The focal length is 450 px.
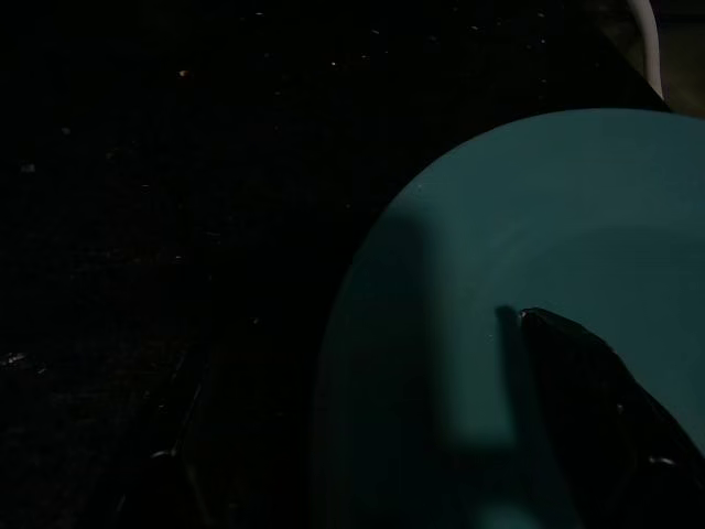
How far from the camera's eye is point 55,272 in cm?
12.2

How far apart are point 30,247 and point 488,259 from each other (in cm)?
13.0

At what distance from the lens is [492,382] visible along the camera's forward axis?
11.4 cm

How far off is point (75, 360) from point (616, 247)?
0.525 ft

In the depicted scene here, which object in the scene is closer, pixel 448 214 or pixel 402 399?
pixel 402 399

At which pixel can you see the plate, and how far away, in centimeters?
(529,220), 14.1 centimeters

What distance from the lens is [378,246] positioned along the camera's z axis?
119 mm

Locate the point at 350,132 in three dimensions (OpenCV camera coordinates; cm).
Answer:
(-0.2, -4.9, 16.9)

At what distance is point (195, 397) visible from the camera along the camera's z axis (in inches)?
3.11

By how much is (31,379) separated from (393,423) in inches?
3.43

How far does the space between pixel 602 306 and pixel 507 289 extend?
0.094 feet

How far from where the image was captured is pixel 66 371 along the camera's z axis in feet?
0.361

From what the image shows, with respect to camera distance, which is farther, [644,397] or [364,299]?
[364,299]

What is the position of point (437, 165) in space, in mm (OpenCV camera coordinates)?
(24, -29, 132)

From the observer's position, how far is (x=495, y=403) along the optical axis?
11.2cm

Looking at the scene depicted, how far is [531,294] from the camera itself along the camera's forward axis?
13.0 centimetres

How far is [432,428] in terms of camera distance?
4.20 inches

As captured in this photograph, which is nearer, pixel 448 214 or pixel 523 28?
pixel 448 214
